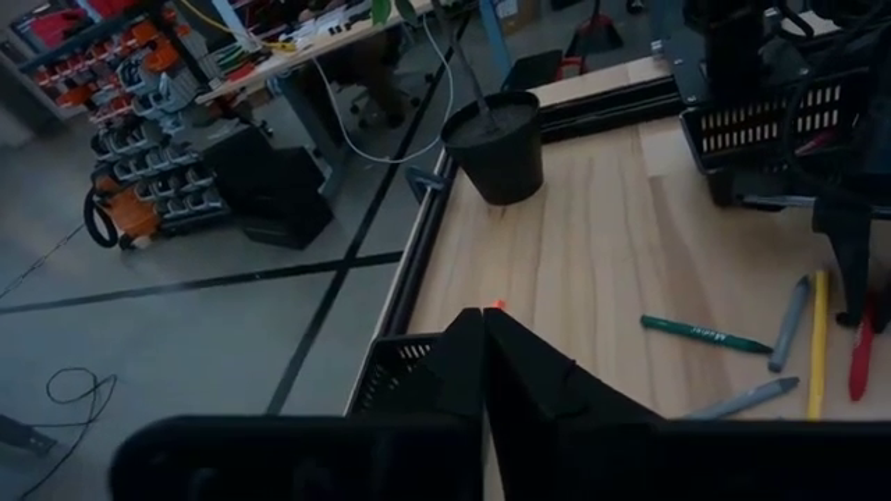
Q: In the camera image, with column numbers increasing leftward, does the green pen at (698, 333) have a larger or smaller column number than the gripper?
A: Smaller
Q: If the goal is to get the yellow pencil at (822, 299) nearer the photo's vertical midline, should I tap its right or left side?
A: Right
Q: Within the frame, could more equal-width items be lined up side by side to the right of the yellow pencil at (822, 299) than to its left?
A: No
